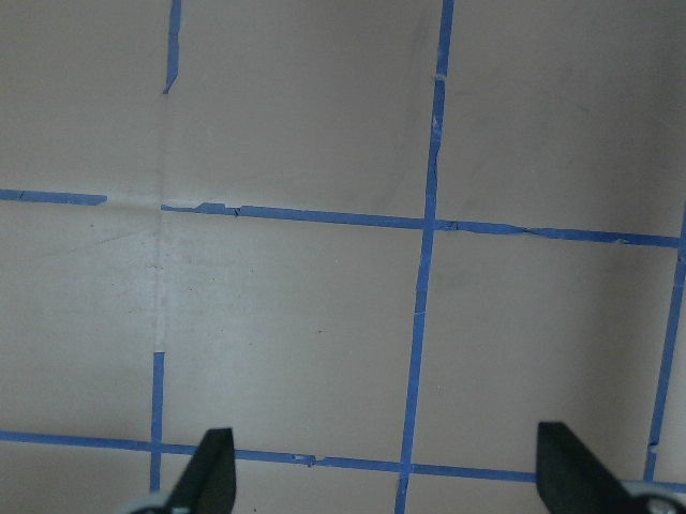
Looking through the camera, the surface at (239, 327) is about 47.9cm away.
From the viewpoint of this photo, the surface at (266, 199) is 46.5cm away.
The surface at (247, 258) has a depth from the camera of 47.2cm.
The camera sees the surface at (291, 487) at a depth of 49.5cm.
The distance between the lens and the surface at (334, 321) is 47.7cm.
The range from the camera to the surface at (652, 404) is 47.9cm.
